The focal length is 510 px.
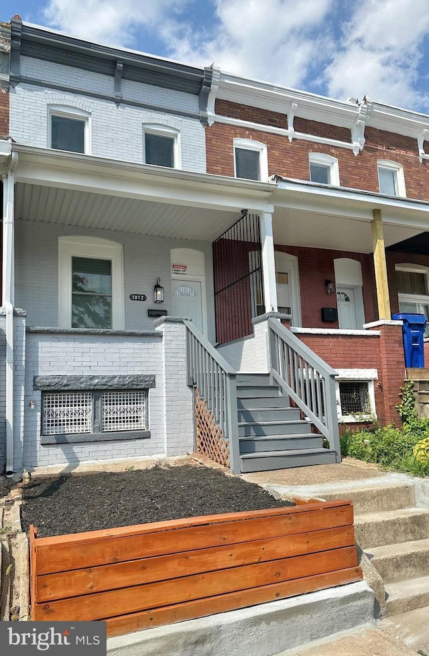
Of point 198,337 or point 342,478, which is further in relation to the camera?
point 198,337

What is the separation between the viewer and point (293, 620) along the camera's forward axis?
132 inches

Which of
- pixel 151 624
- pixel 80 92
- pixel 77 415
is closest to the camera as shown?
pixel 151 624

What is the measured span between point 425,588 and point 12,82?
1039cm

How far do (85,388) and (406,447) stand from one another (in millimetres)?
4750

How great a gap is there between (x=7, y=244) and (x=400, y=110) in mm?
10670

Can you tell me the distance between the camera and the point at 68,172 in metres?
7.82

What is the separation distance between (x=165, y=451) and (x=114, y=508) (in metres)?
2.90

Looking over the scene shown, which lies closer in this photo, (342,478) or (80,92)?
(342,478)

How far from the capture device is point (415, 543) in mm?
4566

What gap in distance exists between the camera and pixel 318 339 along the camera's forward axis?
9.18 metres

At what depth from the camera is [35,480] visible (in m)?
6.20

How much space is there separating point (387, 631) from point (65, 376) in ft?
16.5

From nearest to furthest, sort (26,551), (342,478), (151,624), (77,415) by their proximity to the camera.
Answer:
(151,624) < (26,551) < (342,478) < (77,415)

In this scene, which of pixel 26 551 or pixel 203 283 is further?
pixel 203 283

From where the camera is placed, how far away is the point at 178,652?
2.97m

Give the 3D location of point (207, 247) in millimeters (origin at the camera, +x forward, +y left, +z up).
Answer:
(11031, 152, 1736)

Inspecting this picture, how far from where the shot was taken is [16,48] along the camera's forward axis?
9.63 metres

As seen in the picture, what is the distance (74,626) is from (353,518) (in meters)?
2.38

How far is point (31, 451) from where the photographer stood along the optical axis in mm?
6715

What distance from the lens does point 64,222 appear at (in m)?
9.68

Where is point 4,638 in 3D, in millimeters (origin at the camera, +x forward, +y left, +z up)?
(2832, 1164, -1720)

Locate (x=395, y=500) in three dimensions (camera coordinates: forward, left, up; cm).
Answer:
(514, -183, -174)
